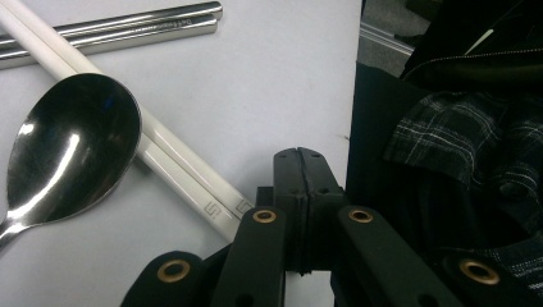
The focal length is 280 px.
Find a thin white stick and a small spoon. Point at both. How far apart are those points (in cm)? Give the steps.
Thin white stick: pixel (160, 136), depth ≈ 10.6 cm
Small spoon: pixel (78, 137), depth ≈ 9.1 cm
Difference across the image ≈ 2.1 cm
Depth difference = 10.6 - 9.1 = 1.5 cm
Straight-line distance = sqrt(difference across the image^2 + depth difference^2) = sqrt(2.1^2 + 1.5^2) = 2.6 cm
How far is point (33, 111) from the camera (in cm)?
9.0
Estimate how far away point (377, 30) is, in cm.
125.7
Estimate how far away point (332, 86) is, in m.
0.14
